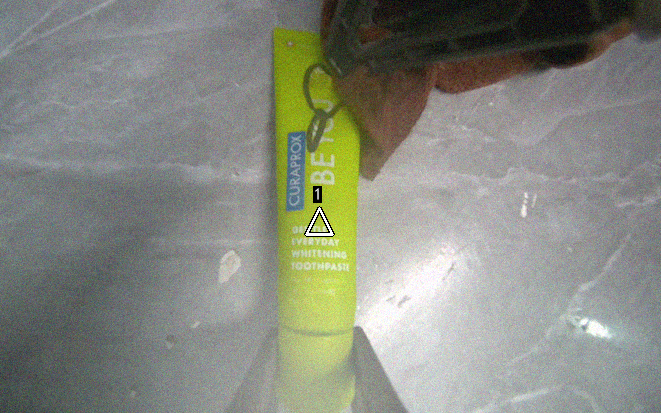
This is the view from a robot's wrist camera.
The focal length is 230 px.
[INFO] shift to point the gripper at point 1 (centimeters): 0 left, 4 up
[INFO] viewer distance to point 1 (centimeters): 9
